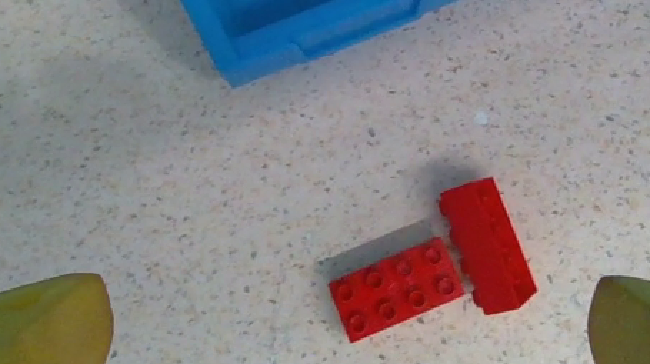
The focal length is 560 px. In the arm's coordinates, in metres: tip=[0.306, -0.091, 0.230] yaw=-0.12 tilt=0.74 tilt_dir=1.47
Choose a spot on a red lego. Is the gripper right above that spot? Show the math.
Red lego: at (416, 280)
Spot straight below the gripper: (355, 272)
Offset right in the image: about 0.031 m
Offset up in the image: about -0.004 m
Image right, in the arm's axes = (cos(yaw), sin(yaw)) = (cos(-0.12), sin(-0.12)) = (0.993, -0.120)
Image up, in the arm's axes = (-sin(yaw), cos(yaw)) = (0.120, 0.993)
Move = offset right * image right + offset up * image up = 0.031 * (0.993, -0.120) + (-0.004) * (0.120, 0.993) = (0.030, -0.008) m
Goal = tip + move = (0.306, -0.091) + (0.030, -0.008) = (0.336, -0.099) m
Distance to move = sqrt(0.030^2 + (-0.008)^2) = 0.031 m
Lined up (within 0.02 m)? 0.031 >= 0.02, so no
